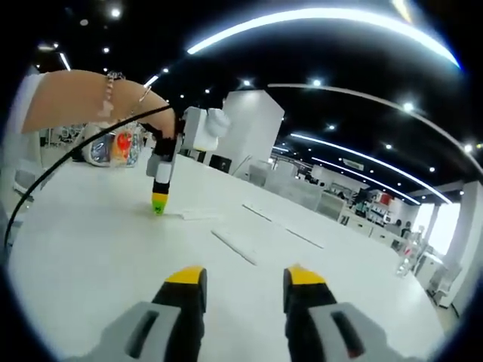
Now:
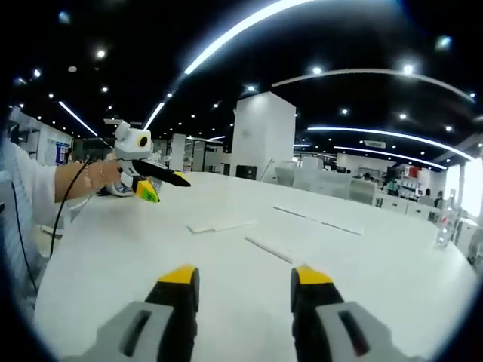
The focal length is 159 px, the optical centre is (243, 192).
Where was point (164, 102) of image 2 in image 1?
[158, 76]
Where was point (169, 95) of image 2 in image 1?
[165, 70]
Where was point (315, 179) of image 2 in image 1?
[286, 185]
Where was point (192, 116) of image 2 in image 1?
[181, 96]
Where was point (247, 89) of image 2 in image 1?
[242, 82]
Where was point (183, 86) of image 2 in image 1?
[180, 65]
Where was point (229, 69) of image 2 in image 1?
[230, 59]
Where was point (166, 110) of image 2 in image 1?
[158, 84]
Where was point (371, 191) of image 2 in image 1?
[339, 207]
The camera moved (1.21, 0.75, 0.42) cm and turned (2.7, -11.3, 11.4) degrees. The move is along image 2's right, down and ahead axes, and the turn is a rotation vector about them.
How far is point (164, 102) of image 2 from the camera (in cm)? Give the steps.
Same point in image 1: (158, 76)
Lens distortion: too large to triangulate
Estimated depth ≈ 350.6 cm
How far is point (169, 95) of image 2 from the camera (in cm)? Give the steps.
Same point in image 1: (165, 70)
Lens distortion: too large to triangulate
Estimated depth ≈ 319.4 cm
